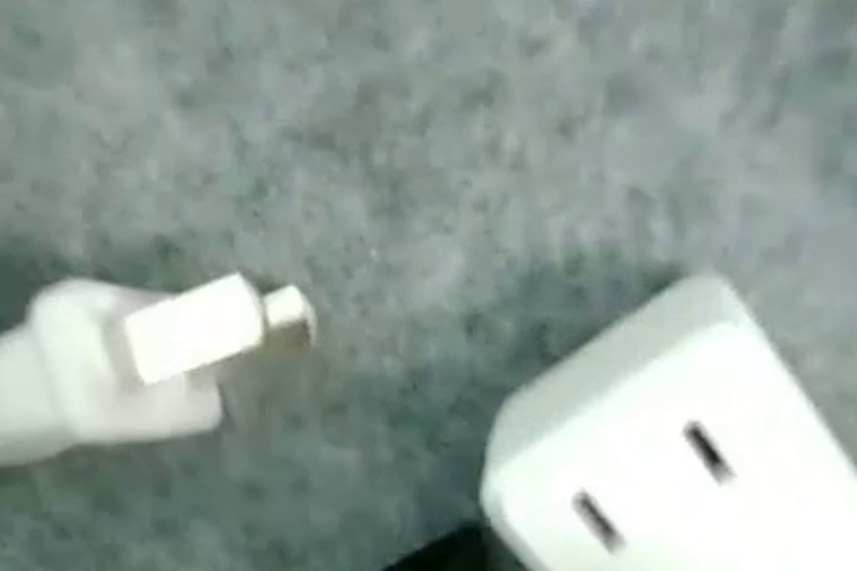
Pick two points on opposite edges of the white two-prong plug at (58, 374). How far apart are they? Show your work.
Physical span ≈ 1.5 cm
Edges: (42, 291), (73, 445)
Span in pixels = √((73 − 42)² + (445 − 291)²) = 157 px
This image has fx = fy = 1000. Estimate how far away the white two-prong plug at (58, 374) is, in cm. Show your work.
Depth = focal length × physical span ÷ span in pixels = 1000 × 1.5 ÷ 157 = 9.6 cm
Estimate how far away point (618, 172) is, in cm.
9.6
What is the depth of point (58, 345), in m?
0.09
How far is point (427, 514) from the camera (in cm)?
10.8
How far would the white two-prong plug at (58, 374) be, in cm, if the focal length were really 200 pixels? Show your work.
Depth = focal length × physical span ÷ span in pixels = 200 × 1.5 ÷ 157 = 1.9 cm
